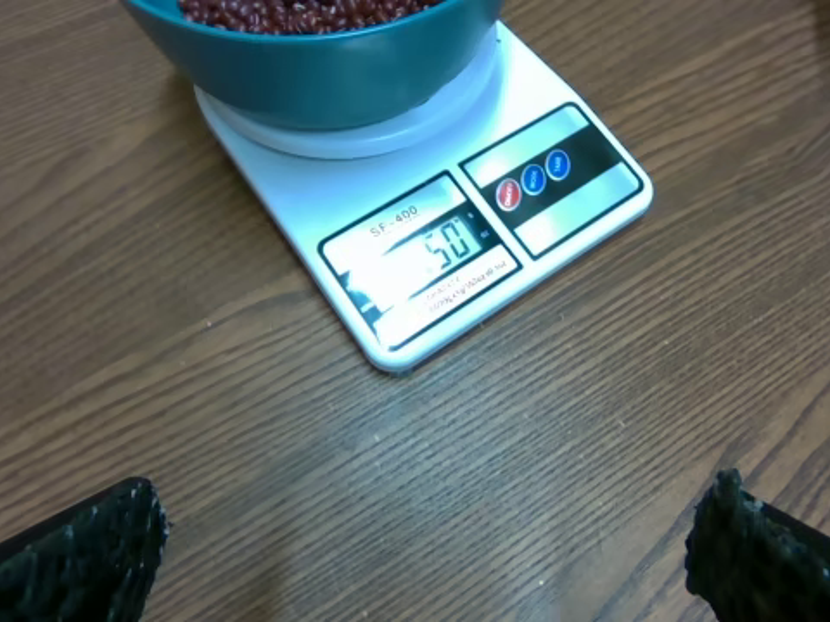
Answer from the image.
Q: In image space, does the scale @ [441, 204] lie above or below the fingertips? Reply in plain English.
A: The scale @ [441, 204] appears above the fingertips in the image.
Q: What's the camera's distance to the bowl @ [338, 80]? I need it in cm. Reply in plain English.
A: It's about 18.6 centimetres away.
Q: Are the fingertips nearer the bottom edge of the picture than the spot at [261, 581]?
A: No.
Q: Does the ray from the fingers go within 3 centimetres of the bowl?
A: no
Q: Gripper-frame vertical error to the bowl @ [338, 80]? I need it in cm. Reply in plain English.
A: The gripper's vertical error to the bowl @ [338, 80], expressed in its own frame, is 6.0 centimetres up.
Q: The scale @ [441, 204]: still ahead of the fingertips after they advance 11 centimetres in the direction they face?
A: yes
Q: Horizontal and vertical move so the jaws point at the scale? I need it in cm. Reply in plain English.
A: About 0.2 centimetres to the right and 0.8 centimetres up.
